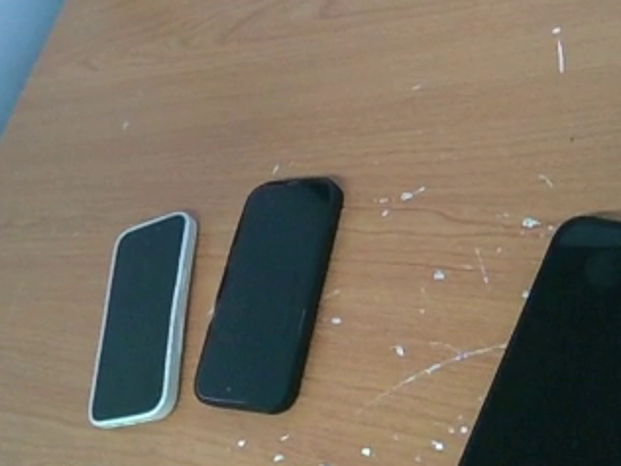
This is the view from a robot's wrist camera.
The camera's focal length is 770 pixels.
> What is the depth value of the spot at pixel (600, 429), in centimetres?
33.3 centimetres
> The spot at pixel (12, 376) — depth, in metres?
0.618 metres
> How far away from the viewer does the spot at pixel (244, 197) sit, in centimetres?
54.5 centimetres
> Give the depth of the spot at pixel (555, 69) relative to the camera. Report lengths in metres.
0.437 metres
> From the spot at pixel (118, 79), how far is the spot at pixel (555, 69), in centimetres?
43.3 centimetres
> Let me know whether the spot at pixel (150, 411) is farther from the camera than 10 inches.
Yes
